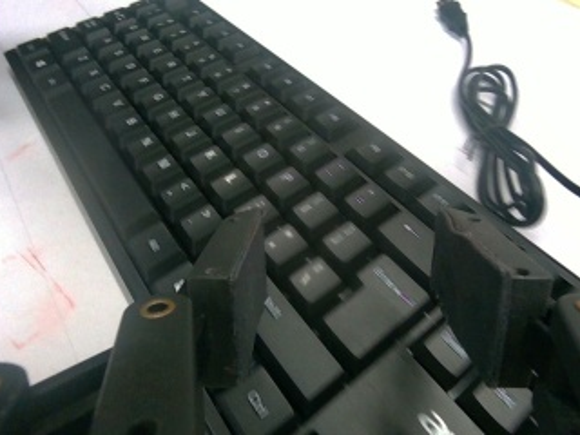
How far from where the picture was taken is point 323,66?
0.255 meters

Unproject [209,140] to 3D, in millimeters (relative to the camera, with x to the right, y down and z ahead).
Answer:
(-37, -36, 186)

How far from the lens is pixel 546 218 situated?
17.1 centimetres

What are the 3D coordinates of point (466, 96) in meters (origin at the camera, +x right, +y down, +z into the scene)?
(0.101, -0.069, 0.219)

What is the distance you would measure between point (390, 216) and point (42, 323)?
14.1 centimetres

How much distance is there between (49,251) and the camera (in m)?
0.179

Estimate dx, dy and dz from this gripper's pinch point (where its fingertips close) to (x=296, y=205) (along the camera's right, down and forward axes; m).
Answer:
(-0.013, -0.011, 0.045)

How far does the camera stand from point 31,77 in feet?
0.770

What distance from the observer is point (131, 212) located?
16.5 centimetres

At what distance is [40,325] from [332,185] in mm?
126

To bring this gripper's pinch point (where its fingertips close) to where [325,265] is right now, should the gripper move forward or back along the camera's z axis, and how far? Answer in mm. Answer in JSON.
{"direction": "forward", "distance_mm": 29}

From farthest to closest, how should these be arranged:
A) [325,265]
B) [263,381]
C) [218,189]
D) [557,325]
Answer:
[218,189] > [325,265] > [263,381] > [557,325]

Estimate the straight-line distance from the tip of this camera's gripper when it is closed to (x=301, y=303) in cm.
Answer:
3.5

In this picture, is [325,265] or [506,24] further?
[506,24]

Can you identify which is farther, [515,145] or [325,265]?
[515,145]

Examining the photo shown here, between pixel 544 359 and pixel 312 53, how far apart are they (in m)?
0.242

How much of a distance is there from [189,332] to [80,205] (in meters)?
0.158

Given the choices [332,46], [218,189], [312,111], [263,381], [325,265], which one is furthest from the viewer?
[332,46]

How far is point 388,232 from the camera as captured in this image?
0.146 meters

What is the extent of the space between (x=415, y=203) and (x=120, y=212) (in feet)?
0.394

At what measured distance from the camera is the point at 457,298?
86mm

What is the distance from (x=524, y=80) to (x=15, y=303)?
0.292m

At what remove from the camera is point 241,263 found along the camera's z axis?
78mm

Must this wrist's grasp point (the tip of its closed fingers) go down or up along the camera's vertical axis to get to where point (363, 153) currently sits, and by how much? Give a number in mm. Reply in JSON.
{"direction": "up", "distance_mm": 35}

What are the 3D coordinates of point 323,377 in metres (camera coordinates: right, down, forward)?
(0.010, 0.048, 0.118)

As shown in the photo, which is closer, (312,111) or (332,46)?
(312,111)

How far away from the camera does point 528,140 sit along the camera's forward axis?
203 millimetres
